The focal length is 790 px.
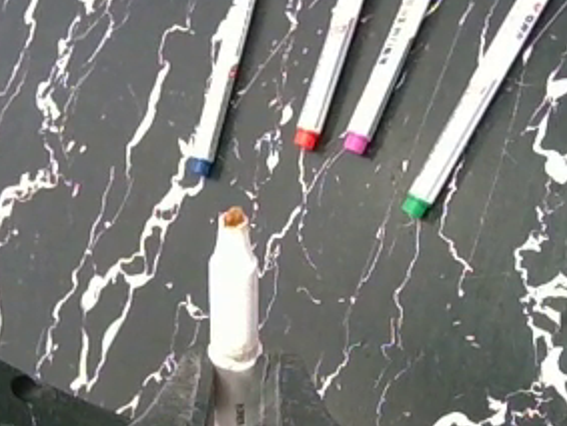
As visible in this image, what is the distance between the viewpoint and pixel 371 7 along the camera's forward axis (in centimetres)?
35.3

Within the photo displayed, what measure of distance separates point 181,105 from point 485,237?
0.603 ft

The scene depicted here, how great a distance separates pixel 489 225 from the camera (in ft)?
0.977

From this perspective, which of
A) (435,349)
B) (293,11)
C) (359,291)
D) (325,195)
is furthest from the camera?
(293,11)

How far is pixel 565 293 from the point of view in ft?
0.903

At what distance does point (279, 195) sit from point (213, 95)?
2.49 inches

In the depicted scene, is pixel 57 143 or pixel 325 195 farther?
pixel 57 143

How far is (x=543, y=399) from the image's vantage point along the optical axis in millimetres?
271

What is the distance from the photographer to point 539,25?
0.304 m

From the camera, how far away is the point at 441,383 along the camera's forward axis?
11.61 inches

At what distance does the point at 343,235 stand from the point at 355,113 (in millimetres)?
51

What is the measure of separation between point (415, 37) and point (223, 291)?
8.89 inches

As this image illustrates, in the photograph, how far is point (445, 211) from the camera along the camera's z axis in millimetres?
310

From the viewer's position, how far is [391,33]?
331mm

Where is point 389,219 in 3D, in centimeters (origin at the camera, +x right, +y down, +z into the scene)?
(4.3, 0.3, 32.4)

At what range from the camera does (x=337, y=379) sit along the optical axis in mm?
321

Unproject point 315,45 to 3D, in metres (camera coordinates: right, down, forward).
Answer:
(0.015, -0.076, 0.367)

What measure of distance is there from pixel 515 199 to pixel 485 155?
2.2cm

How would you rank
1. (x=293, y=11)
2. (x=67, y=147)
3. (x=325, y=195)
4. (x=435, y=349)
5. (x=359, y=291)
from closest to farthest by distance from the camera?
(x=435, y=349), (x=359, y=291), (x=325, y=195), (x=293, y=11), (x=67, y=147)

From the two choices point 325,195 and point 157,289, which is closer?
point 325,195

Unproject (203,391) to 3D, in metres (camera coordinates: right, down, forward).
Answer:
(-0.012, 0.027, 0.119)

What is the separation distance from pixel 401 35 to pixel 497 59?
45 millimetres
